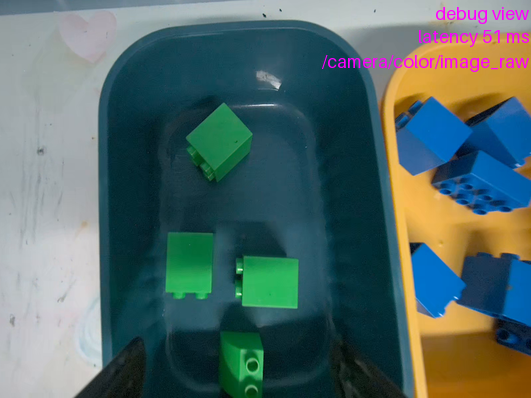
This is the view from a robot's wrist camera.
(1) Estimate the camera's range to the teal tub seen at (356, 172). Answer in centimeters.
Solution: 15.9
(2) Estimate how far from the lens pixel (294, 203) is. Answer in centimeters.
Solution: 19.5
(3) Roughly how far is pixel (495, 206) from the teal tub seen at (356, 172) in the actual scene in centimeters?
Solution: 12.4
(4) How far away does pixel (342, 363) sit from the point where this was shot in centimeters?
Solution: 8.1
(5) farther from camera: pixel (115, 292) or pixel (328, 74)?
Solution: pixel (328, 74)
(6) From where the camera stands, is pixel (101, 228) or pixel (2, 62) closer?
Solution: pixel (101, 228)
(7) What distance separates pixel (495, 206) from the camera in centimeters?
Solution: 19.7
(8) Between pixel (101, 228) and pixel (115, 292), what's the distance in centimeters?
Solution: 3.4
